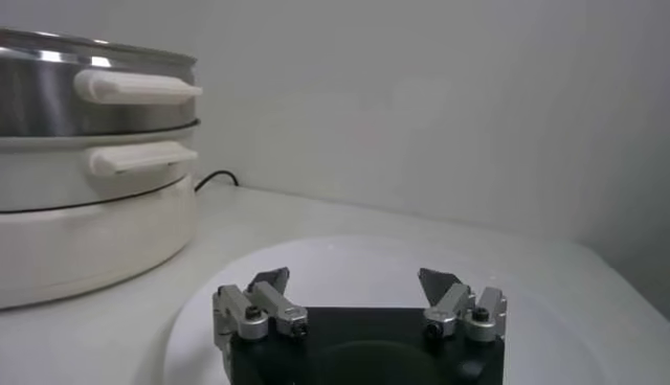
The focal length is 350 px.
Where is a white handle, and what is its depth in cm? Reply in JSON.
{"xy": [106, 87], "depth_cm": 25.0}
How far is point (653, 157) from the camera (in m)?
0.48
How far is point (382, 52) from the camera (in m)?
0.54
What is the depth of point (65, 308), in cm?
29.5
